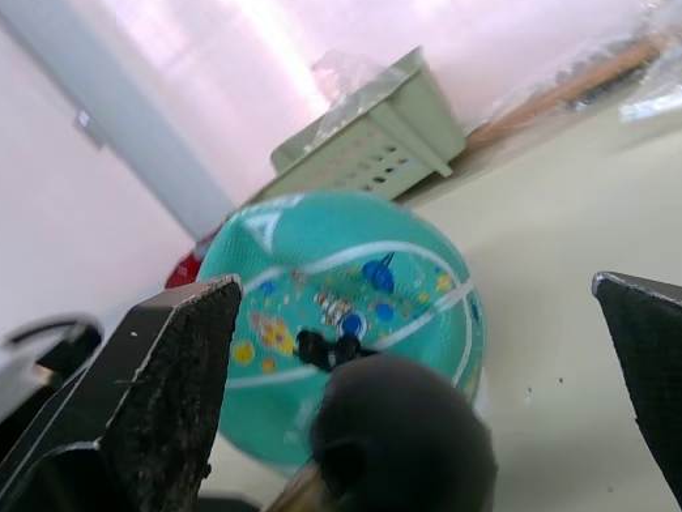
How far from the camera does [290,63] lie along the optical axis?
856mm

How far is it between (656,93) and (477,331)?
273 millimetres

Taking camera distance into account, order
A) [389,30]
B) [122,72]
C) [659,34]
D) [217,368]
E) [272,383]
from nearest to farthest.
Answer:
1. [217,368]
2. [272,383]
3. [659,34]
4. [389,30]
5. [122,72]

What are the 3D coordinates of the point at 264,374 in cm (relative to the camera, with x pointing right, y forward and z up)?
(-4.4, 29.9, -6.9)

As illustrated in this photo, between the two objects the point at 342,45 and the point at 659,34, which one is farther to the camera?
the point at 342,45

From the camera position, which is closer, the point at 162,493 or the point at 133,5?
the point at 162,493

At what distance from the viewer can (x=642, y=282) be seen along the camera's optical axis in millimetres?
86

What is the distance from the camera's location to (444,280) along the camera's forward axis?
245 mm

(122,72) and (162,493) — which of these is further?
(122,72)

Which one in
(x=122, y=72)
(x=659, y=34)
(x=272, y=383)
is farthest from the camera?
(x=122, y=72)

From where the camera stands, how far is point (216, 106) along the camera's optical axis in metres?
0.944

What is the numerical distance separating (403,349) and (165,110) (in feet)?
2.892

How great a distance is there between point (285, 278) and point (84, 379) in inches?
9.19

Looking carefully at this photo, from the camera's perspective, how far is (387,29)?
776 mm

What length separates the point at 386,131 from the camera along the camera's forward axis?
22.16 inches

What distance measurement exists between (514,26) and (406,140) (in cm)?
30.5

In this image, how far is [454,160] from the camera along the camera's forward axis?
1.986 ft

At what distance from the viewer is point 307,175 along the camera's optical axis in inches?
23.57

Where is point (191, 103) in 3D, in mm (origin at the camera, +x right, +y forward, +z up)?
(-276, 960, 282)

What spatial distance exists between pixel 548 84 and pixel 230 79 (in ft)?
1.831

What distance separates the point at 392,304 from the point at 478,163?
0.355 m

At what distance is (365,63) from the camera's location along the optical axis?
634mm

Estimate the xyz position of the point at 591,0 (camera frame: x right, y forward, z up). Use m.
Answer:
(0.337, 0.665, 0.344)
